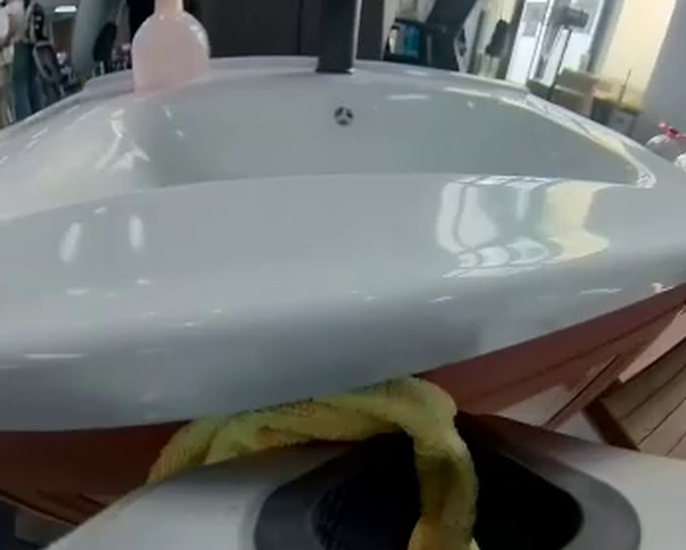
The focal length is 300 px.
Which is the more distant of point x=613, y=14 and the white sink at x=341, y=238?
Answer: Point x=613, y=14.
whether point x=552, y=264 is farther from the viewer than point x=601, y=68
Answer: No.
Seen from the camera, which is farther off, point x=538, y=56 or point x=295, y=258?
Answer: Point x=538, y=56.
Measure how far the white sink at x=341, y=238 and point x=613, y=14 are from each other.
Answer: Roughly 3925 millimetres.
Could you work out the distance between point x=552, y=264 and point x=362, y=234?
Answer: Roughly 53 millimetres.
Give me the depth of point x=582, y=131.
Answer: Roughly 211 millimetres.
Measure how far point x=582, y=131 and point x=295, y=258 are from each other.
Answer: Roughly 307 millimetres.
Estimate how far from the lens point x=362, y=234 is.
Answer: Roughly 74 millimetres.
